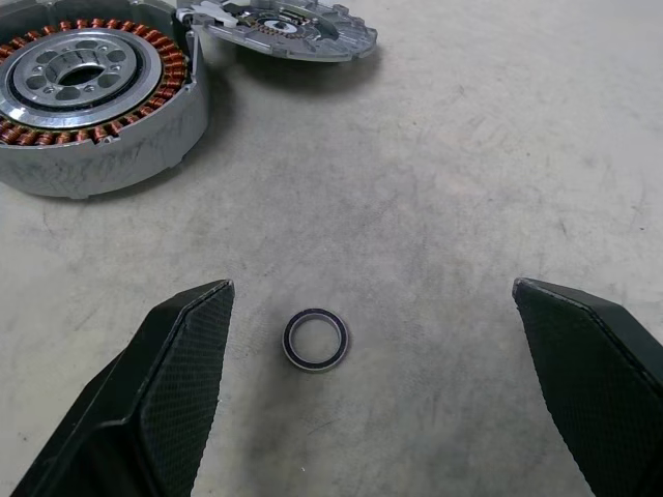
Say whether the surface at (322, 48) is located less than 240 millimetres from the camera that shot this.
yes

Estimate how far from the lens the surface at (353, 421) is.
114 millimetres

Depth estimate for the surface at (91, 291), please.
128 millimetres

How far away does the surface at (653, 191) sit from the point where this was shot?
164 millimetres

Can you tell how far the surface at (193, 380) is from the camera?
75 millimetres

Tell me how far into the scene the surface at (23, 346) sits, measured from the camera.
118 millimetres

camera to the surface at (608, 429) distance pls
67 millimetres

